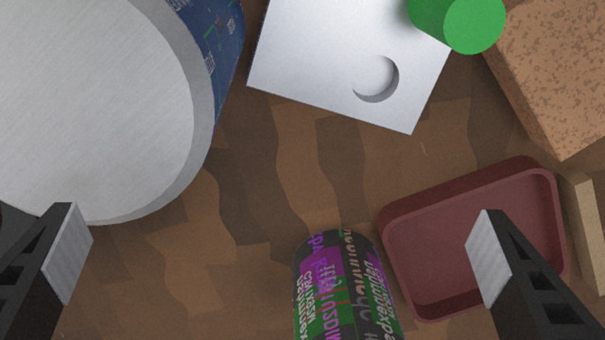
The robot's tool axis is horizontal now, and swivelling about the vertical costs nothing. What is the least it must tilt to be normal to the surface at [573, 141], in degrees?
90°
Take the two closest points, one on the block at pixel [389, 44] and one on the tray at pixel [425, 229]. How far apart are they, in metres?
0.047 meters
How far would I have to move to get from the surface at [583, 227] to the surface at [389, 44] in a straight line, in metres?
0.160 meters
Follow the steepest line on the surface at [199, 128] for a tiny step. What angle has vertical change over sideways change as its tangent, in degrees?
45°
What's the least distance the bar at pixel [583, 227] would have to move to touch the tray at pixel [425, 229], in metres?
0.009 meters
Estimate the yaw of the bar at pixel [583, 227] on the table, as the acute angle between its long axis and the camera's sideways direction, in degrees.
64°
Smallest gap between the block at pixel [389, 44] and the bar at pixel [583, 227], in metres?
0.100 meters
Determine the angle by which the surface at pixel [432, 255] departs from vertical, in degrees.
90°
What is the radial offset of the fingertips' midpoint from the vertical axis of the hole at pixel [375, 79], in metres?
0.043 meters
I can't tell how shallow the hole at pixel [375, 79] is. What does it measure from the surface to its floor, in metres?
0.011 meters
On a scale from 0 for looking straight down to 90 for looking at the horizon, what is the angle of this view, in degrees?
27°
